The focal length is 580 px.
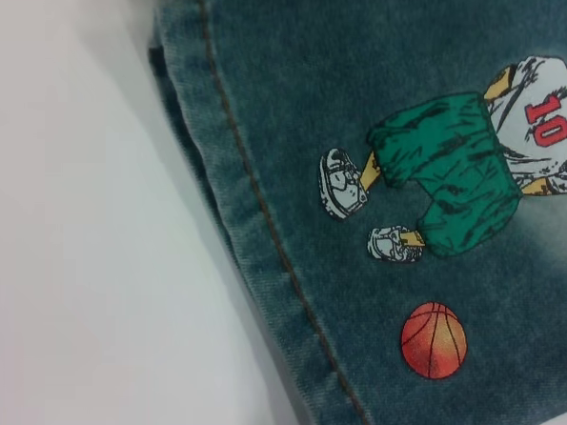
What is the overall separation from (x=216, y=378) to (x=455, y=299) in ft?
0.32

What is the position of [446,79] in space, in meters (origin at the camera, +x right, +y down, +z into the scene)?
(0.065, -0.054, 0.235)

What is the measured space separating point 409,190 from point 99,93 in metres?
0.12

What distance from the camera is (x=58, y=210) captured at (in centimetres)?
17.9

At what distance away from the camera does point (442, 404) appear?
213mm

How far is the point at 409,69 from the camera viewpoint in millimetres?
230

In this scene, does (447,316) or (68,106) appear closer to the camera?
(68,106)

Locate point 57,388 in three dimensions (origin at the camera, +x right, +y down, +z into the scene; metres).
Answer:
(-0.066, 0.052, 0.172)

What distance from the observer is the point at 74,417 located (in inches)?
6.76

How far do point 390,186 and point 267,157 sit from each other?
5.0cm

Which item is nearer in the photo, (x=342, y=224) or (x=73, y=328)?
(x=73, y=328)

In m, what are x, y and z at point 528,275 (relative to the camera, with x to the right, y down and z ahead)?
(0.100, 0.026, 0.238)

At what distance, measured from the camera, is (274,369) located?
0.20m

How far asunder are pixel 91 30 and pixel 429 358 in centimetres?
16.4

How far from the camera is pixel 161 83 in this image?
0.20 meters

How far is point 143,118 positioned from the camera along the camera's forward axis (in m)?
0.19

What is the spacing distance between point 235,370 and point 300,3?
134 mm

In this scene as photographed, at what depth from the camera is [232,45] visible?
8.05 inches

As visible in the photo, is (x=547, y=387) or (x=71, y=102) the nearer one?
(x=71, y=102)

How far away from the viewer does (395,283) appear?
21.4 centimetres

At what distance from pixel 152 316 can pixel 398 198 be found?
0.330ft
